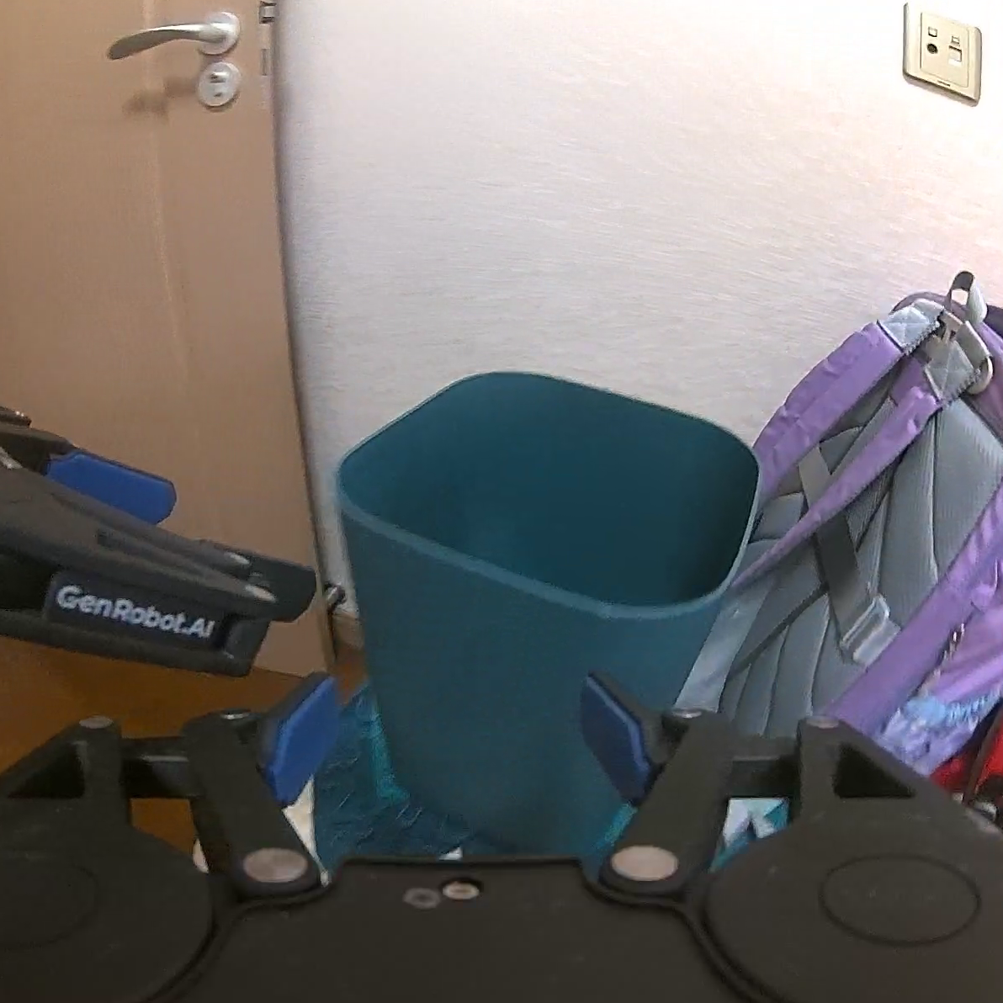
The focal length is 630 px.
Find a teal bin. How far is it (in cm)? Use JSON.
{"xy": [539, 533], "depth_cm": 52.6}
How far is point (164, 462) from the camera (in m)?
0.845
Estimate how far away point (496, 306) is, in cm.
67.9
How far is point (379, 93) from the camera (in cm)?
57.3
